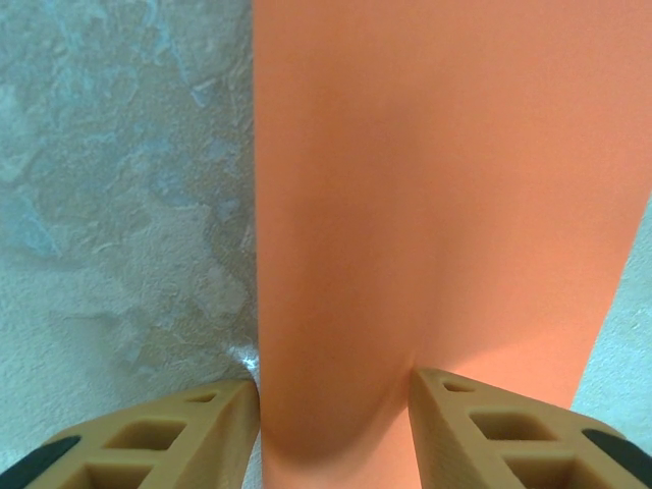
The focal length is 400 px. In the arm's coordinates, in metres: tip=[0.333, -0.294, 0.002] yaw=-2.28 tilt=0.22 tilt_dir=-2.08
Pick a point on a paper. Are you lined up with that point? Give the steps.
Paper: at (428, 183)
Where the gripper would land: (325, 386)
Error right in the picture ≈ 0.019 m
Error up in the picture ≈ 0.049 m
Picture right, in the arm's axes = (cos(yaw), sin(yaw)) = (cos(-2.28), sin(-2.28)) = (-0.651, -0.759)
Picture up, in the arm's axes = (-sin(yaw), cos(yaw)) = (0.759, -0.651)
Move = error right * picture right + error up * picture up = 0.019 * (-0.651, -0.759) + 0.049 * (0.759, -0.651) = (0.025, -0.046) m
New position = tip + move = (0.333, -0.294) + (0.025, -0.046) = (0.358, -0.340) m
Length of the move = sqrt(0.025^2 + (-0.046)^2) = 0.052 m
Lined up (within 0.02 m)? 0.052 >= 0.02, so no
